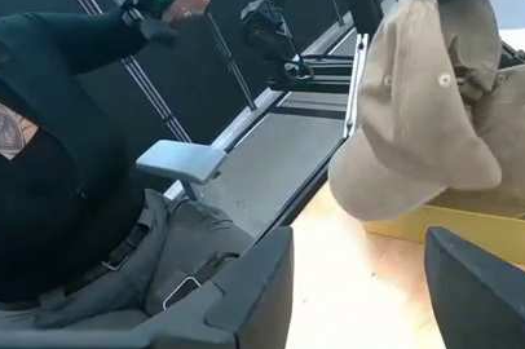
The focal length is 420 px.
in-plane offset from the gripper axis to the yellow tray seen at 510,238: Right 16 centimetres and down 11 centimetres
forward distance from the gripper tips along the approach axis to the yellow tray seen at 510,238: 22 centimetres
